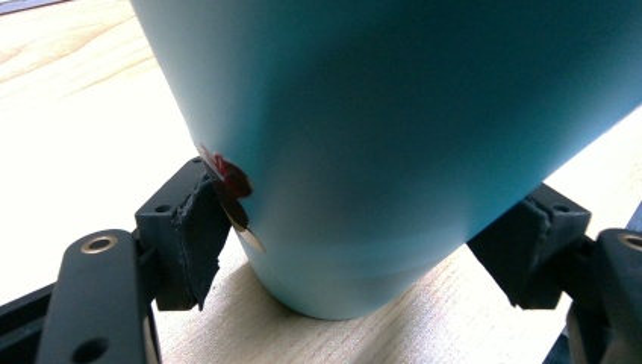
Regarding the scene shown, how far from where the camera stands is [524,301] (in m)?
0.078

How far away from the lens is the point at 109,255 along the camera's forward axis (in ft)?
0.212

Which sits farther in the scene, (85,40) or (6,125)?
(85,40)

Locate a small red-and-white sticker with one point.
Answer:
[230,188]

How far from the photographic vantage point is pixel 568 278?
72mm

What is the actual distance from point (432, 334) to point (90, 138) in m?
0.153

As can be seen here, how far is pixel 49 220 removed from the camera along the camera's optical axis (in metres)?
0.115

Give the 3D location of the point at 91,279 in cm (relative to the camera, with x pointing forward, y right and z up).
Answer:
(5.8, -4.1, -1.7)

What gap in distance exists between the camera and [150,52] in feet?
0.588

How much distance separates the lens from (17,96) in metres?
0.150

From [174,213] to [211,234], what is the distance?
1.6 centimetres

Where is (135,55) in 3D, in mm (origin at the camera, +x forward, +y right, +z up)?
(176, -100, 68)

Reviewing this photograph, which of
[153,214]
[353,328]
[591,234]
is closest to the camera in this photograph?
[153,214]

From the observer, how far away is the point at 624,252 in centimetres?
6.2

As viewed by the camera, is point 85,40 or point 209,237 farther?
point 85,40

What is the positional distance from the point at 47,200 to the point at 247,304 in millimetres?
84

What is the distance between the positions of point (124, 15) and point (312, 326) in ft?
0.691

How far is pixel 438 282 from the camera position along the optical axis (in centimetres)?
11.5
